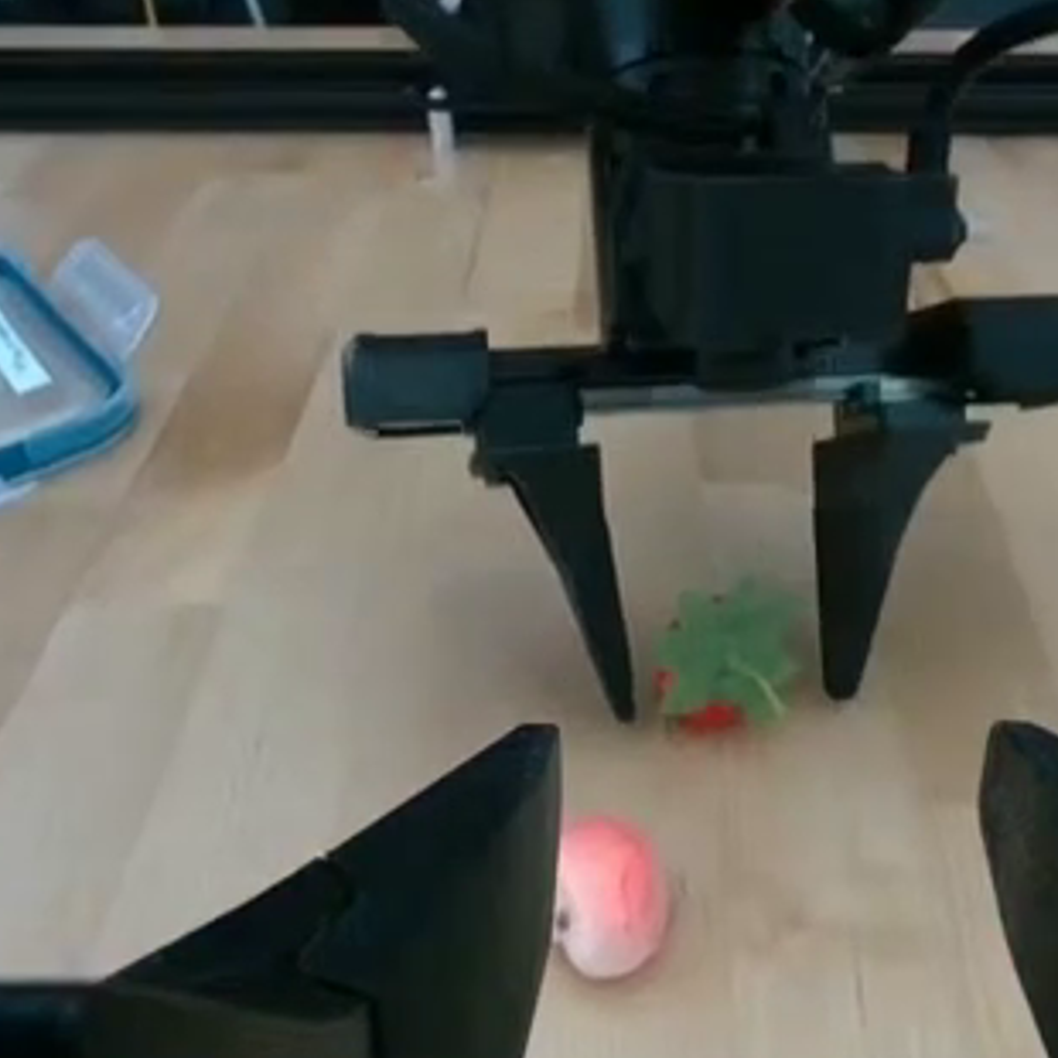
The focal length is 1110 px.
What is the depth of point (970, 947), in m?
0.244
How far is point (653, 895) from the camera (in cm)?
23.3
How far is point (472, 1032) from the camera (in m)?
0.078
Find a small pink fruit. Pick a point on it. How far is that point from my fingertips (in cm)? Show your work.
Where the fingertips would meet: at (764, 783), depth: about 11.0 cm
Small pink fruit: at (609, 889), depth: about 22.8 cm
Forward = object depth - fingertip depth = 22.8 - 11.0 = 11.8 cm
Right of the fingertips: about -2.1 cm
Down from the fingertips: about 4.3 cm
Distance = sqrt(forward^2 + right^2 + down^2) = sqrt(11.8^2 + (-2.1)^2 + 4.3^2) = 12.7 cm
